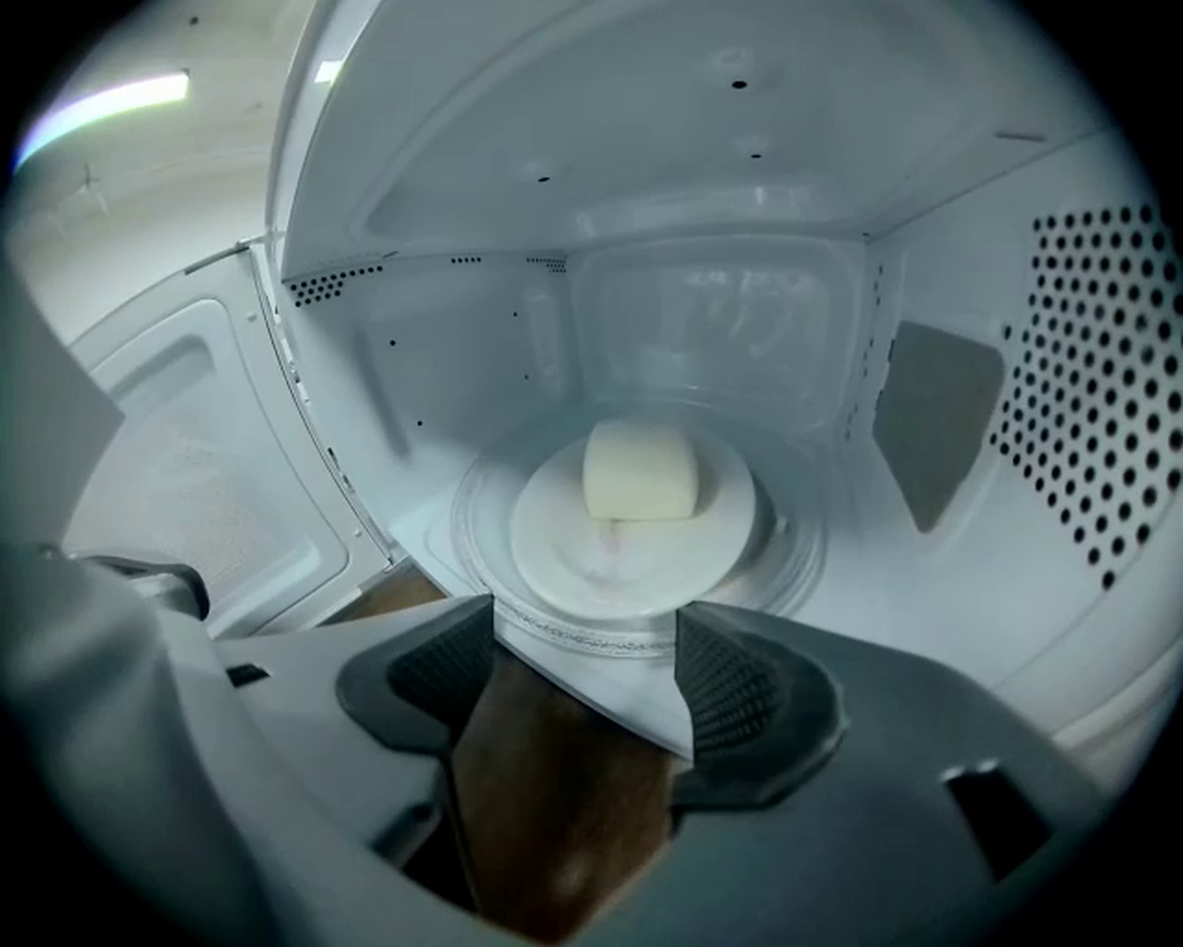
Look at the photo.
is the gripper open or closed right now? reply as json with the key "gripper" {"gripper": "open"}
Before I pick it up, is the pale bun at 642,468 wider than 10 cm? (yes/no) no
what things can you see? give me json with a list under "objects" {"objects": ["microwave", "open microwave door", "glass turntable", "white plate", "pale rounded block", "gripper fingers", "ceiling light"]}
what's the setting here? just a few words inside an open microwave
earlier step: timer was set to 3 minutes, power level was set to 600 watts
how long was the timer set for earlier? the timer was set for 3 minutes.
